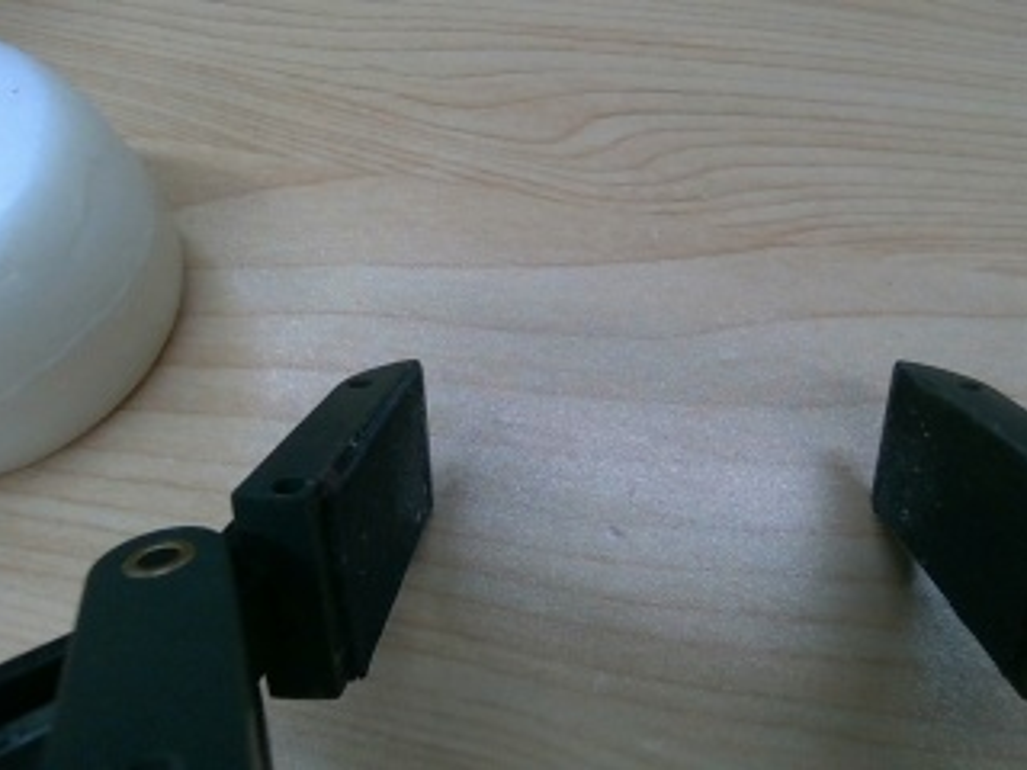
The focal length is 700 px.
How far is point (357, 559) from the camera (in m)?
0.069
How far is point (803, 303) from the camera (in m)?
0.123
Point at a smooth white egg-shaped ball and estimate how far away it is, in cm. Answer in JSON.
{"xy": [46, 235], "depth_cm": 8.9}
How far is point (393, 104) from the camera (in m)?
0.146
